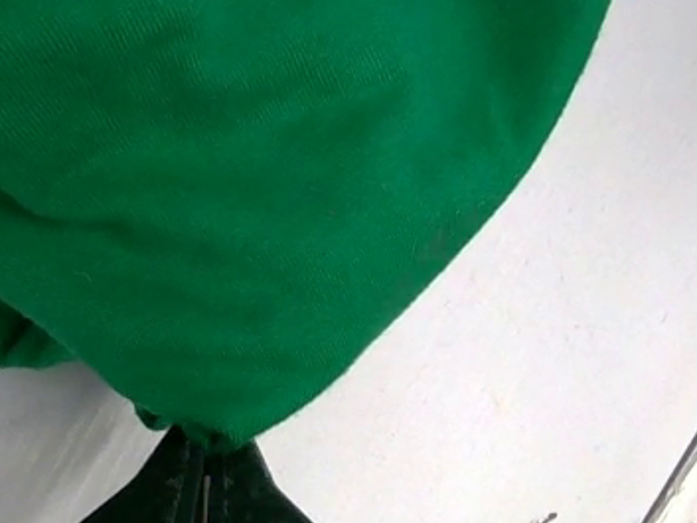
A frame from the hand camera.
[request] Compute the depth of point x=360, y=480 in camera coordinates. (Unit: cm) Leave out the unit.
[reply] 21.4
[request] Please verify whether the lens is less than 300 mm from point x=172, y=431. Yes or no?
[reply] Yes.
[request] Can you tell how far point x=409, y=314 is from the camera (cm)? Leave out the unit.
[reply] 20.9
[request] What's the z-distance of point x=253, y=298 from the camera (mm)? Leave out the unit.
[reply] 115
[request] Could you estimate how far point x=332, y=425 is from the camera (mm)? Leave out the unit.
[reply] 201
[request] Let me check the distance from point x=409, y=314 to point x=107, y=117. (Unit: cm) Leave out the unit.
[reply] 12.2
